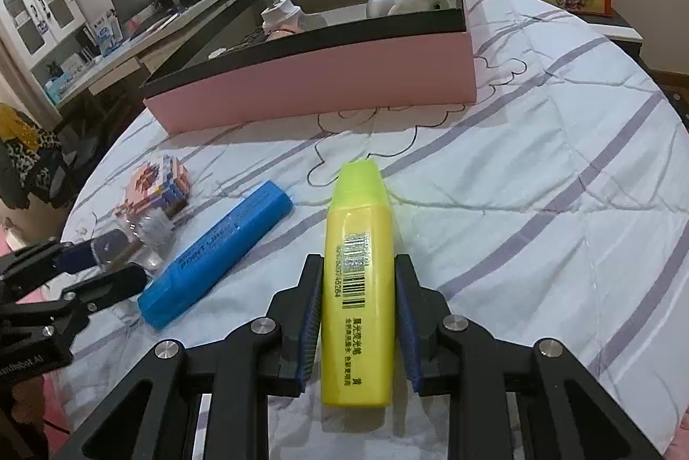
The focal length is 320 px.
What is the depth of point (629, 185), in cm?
10.8
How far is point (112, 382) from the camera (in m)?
0.114
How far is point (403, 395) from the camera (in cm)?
8.9
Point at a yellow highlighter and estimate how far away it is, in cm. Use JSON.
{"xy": [359, 281], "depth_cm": 10.3}
